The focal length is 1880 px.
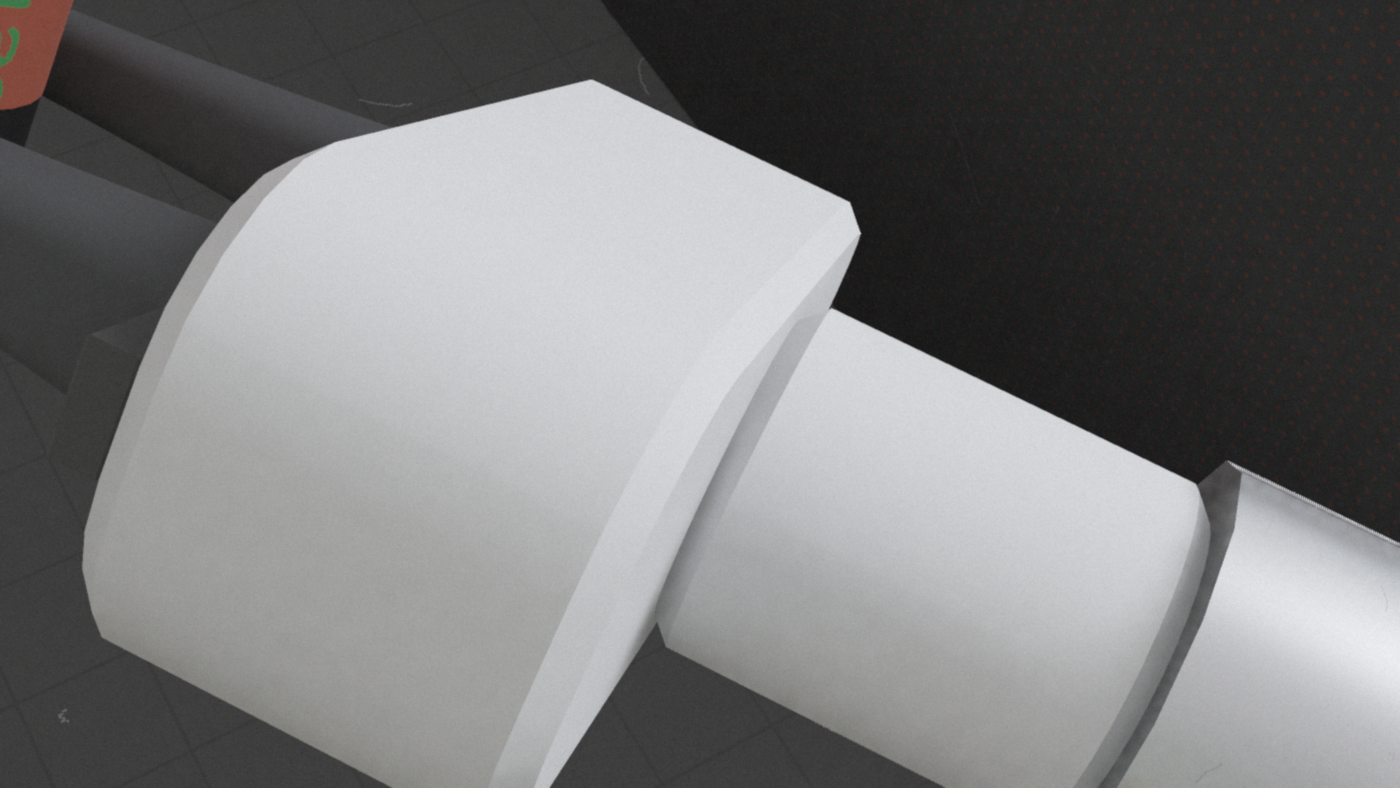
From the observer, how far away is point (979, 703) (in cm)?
20.7

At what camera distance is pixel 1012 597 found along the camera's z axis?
0.670ft

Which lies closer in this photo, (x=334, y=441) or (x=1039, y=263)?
(x=334, y=441)

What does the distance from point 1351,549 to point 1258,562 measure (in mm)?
14

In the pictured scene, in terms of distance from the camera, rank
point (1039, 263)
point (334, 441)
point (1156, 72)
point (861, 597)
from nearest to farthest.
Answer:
point (334, 441) → point (861, 597) → point (1156, 72) → point (1039, 263)

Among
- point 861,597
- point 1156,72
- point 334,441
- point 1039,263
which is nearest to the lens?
point 334,441

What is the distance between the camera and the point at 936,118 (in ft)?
3.218

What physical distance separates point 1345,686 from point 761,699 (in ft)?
1.342

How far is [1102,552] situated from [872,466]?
0.027 meters

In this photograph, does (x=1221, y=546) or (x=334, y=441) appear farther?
(x=1221, y=546)

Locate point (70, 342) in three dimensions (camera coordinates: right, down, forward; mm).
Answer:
(-63, -5, 189)

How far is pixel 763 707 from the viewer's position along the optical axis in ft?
1.960

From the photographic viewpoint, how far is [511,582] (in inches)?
6.39

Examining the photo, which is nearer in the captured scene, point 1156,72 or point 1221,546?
point 1221,546

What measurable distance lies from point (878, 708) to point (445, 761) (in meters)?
0.060

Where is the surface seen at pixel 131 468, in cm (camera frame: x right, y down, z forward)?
(-5.1, 0.7, 16.7)

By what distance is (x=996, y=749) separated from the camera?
20.9cm

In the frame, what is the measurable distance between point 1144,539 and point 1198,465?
718mm

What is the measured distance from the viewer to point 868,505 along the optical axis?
8.12 inches

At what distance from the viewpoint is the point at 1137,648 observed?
0.667 feet

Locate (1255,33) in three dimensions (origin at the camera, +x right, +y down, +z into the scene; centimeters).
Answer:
(22.0, -14.3, 74.4)

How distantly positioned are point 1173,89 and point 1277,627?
637 millimetres

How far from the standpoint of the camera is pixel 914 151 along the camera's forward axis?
1.014 meters
